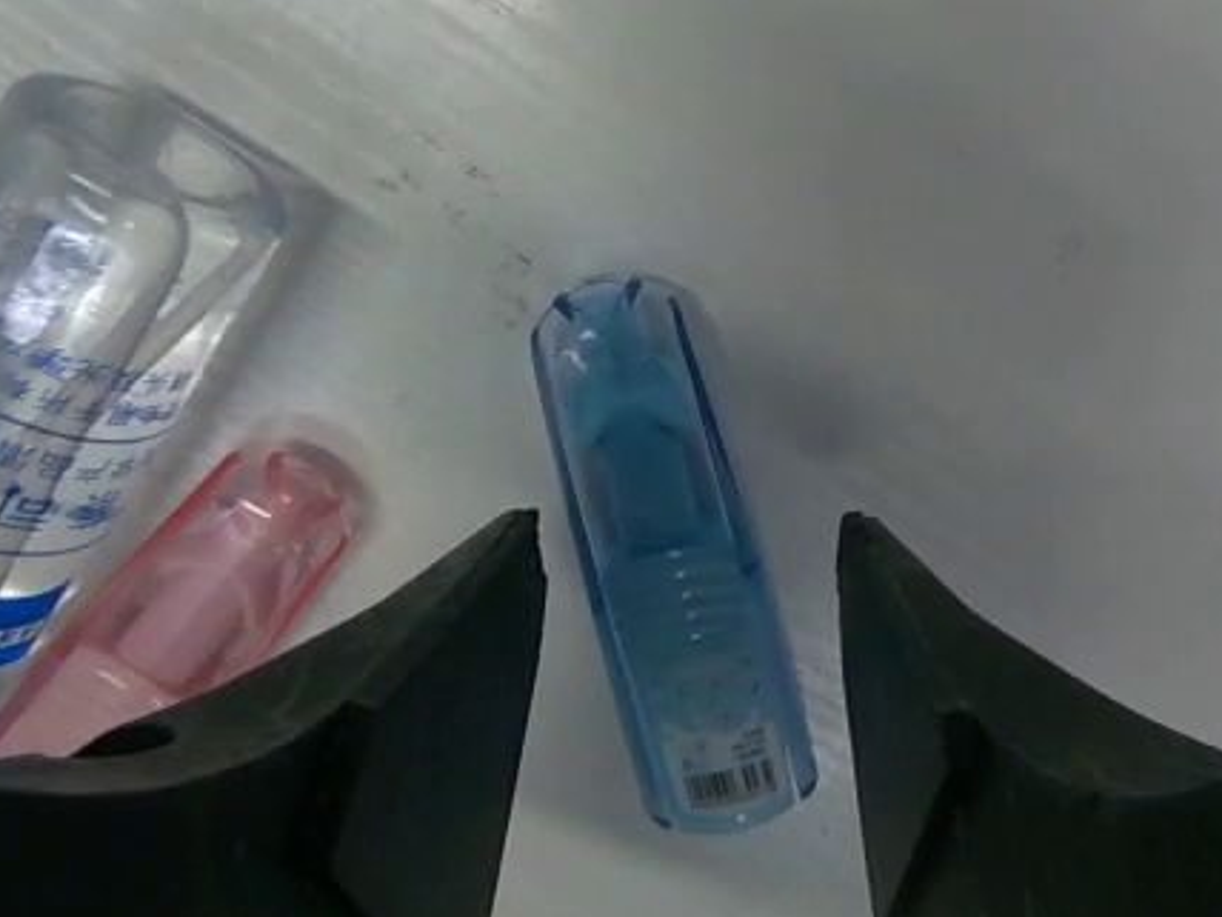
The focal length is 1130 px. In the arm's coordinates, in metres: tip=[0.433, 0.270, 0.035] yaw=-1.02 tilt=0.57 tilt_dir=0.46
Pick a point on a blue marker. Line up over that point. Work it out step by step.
Blue marker: at (683, 601)
Where the gripper would land: (686, 532)
Offset right in the image: about 0.000 m
Offset up in the image: about -0.010 m
Image right, in the arm's axes = (cos(yaw), sin(yaw)) = (cos(-1.02), sin(-1.02)) = (0.523, -0.852)
Image up, in the arm's axes = (-sin(yaw), cos(yaw)) = (0.852, 0.523)
Move = offset right * image right + offset up * image up = 0.000 * (0.523, -0.852) + (-0.010) * (0.852, 0.523) = (-0.009, -0.005) m
New position = tip + move = (0.433, 0.270) + (-0.009, -0.005) = (0.424, 0.265) m
Distance to move = sqrt((-0.009)^2 + (-0.005)^2) = 0.010 m
Lined up before the move (within 0.02 m)? 0.010 < 0.02, so yes
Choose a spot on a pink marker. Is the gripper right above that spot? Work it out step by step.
Pink marker: at (201, 604)
Where the gripper would land: (686, 532)
Offset right in the image: about -0.066 m
Offset up in the image: about -0.010 m
Image right, in the arm's axes = (cos(yaw), sin(yaw)) = (cos(-1.02), sin(-1.02)) = (0.523, -0.852)
Image up, in the arm's axes = (-sin(yaw), cos(yaw)) = (0.852, 0.523)
Move = offset right * image right + offset up * image up = -0.066 * (0.523, -0.852) + (-0.010) * (0.852, 0.523) = (-0.043, 0.051) m
New position = tip + move = (0.433, 0.270) + (-0.043, 0.051) = (0.390, 0.321) m
Distance to move = sqrt((-0.043)^2 + 0.051^2) = 0.067 m
Lined up (within 0.02 m)? 0.067 >= 0.02, so no
